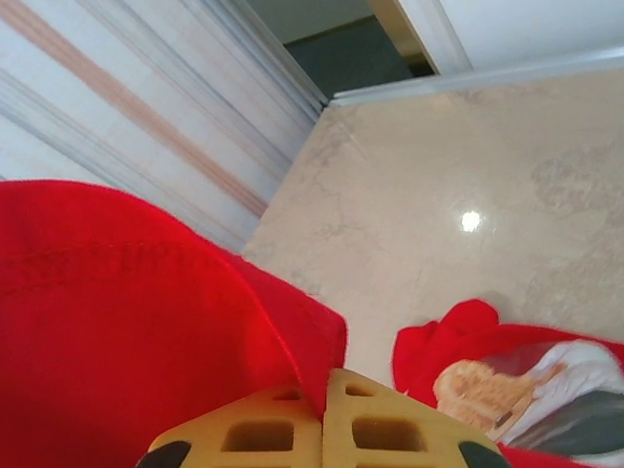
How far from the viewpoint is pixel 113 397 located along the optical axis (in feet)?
0.35

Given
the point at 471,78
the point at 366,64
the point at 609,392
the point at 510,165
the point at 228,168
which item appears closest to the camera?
the point at 609,392

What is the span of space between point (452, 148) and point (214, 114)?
42.7cm

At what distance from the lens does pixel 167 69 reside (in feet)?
2.31

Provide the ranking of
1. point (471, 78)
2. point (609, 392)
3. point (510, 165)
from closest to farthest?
point (609, 392), point (510, 165), point (471, 78)

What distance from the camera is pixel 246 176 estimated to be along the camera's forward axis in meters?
0.82

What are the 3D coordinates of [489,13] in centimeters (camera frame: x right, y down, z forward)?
(25.7, -31.8, 60.7)

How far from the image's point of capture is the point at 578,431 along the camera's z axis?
269 mm

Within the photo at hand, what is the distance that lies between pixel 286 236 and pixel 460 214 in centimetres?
29.6

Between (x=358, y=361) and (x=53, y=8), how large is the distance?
2.057 feet

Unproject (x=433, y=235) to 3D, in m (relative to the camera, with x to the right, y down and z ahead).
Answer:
(0.146, 0.001, 0.509)

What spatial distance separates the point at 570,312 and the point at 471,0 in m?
0.47

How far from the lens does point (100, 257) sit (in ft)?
0.31

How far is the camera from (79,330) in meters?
0.10

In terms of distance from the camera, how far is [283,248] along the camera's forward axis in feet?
2.26

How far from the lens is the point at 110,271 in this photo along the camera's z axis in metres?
0.10

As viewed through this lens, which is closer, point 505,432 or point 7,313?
point 7,313

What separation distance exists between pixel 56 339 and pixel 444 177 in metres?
0.51

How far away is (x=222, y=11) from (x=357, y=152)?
341mm

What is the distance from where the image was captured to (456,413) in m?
0.34

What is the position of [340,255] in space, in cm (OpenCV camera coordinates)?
(4.0, 3.0, 59.4)

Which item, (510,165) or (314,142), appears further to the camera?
(314,142)

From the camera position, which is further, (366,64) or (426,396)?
(366,64)
